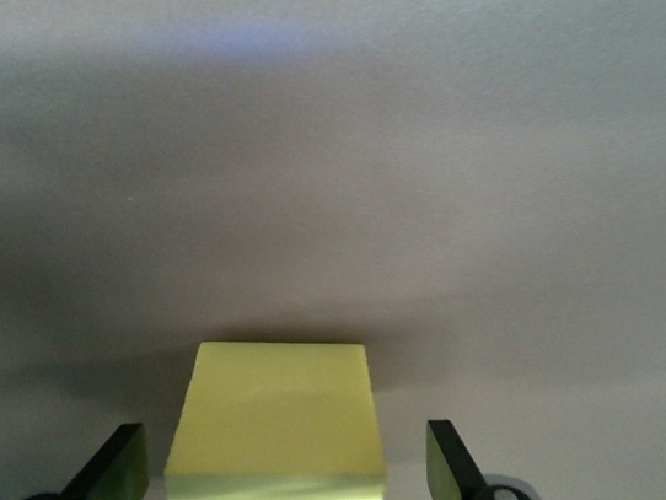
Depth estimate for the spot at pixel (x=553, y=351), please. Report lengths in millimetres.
around 194 millimeters
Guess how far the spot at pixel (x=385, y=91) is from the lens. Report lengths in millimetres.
around 143 millimeters
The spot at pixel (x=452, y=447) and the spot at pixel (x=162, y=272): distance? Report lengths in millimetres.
around 109 millimeters
